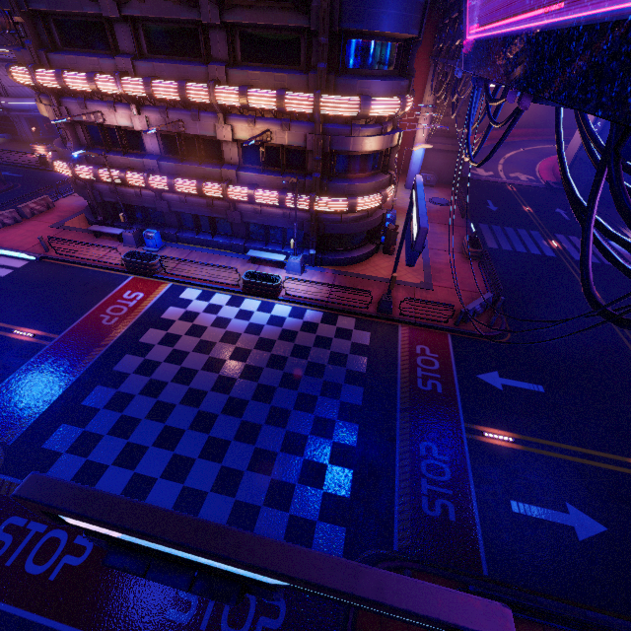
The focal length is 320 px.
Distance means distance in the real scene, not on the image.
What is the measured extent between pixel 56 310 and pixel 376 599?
20.0 meters

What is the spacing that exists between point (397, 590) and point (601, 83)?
5817 millimetres

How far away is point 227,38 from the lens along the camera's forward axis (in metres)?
14.9

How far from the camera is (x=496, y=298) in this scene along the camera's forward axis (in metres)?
18.4

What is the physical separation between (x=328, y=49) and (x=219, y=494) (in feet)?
60.9

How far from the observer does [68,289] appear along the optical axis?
59.2ft

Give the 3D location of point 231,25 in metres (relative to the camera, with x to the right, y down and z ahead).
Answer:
(-3.85, -13.27, 14.42)

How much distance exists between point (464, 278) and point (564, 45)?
17.7 m

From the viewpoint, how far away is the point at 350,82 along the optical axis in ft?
47.9

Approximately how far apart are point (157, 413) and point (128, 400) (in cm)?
145

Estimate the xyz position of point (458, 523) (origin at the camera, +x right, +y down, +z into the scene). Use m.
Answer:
(4.59, 6.64, 10.10)

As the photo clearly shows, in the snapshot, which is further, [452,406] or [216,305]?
[216,305]

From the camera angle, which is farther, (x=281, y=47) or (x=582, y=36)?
(x=281, y=47)

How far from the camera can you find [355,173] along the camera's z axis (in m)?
18.1

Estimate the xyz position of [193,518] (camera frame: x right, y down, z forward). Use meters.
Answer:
(-1.30, 2.16, 3.37)

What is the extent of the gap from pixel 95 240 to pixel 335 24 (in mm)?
19729

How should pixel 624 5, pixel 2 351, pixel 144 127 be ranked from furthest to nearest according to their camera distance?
pixel 144 127 → pixel 2 351 → pixel 624 5

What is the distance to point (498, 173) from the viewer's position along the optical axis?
4103 centimetres

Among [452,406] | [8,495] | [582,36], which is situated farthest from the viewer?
[452,406]

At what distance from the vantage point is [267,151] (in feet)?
58.7

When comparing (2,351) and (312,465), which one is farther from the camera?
(2,351)

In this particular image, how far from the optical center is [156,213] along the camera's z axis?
72.5 feet

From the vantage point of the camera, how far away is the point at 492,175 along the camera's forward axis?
40188 mm
